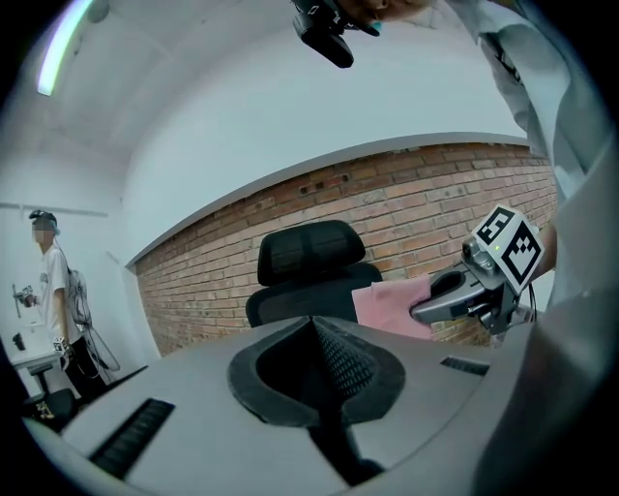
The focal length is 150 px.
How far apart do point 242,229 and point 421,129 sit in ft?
3.17

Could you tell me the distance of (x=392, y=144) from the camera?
471 mm

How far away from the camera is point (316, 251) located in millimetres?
497

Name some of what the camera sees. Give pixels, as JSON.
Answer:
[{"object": "pink cloth", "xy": [393, 308]}, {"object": "chair", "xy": [310, 275]}]

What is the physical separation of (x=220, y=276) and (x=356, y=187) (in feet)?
3.01

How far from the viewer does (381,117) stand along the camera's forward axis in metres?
0.43

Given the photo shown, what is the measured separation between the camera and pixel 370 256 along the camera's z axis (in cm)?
59.8

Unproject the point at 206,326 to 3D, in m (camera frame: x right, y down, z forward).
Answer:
(-0.757, 0.609, 0.868)

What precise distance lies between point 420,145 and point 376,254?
1.768ft

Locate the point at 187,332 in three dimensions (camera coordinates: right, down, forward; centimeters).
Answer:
(-107.8, 78.0, 95.2)

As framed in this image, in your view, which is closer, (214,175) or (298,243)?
(298,243)

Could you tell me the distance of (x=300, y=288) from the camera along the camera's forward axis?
1.764 feet

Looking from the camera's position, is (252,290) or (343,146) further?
(252,290)

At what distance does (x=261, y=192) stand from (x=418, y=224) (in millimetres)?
779

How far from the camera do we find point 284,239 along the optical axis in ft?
1.61

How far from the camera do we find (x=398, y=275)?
22.22 inches

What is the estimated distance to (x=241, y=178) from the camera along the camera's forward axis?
59.5 cm

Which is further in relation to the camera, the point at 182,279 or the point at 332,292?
the point at 182,279
